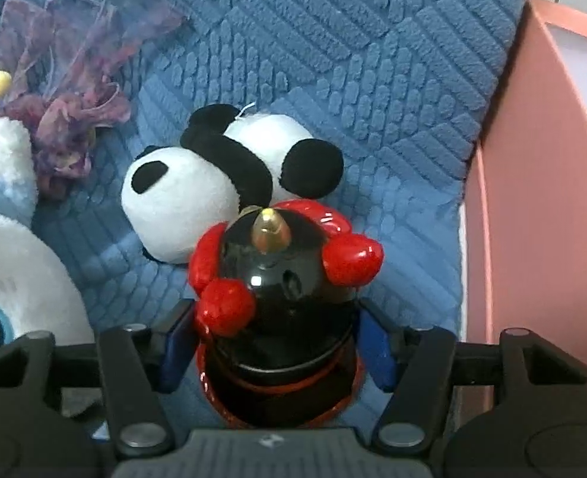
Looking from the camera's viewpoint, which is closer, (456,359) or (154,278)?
(456,359)

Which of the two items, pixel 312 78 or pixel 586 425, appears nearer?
pixel 586 425

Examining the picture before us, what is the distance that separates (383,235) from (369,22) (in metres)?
0.110

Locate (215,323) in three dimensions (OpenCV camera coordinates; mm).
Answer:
(-19, 21, 107)

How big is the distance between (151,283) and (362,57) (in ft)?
0.518

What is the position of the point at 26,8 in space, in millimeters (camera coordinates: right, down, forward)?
(-172, -146, 220)

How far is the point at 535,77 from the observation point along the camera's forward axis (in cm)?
16.3

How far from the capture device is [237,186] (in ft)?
0.673

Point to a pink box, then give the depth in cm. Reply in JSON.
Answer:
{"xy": [564, 204], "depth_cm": 13.0}

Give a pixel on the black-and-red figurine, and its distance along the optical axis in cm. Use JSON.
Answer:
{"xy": [279, 299], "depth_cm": 11.0}

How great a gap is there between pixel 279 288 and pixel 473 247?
0.143 meters

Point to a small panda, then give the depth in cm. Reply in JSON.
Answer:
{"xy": [231, 186], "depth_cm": 20.3}

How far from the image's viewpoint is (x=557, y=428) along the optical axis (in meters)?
0.055

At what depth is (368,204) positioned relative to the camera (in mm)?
246

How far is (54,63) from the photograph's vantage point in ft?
0.797

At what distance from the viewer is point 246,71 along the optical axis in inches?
9.23

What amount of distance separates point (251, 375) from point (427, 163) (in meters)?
0.169

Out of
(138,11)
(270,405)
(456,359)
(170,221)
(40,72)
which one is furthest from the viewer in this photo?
(40,72)

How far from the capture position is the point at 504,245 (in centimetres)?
18.0

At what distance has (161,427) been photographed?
6.1cm
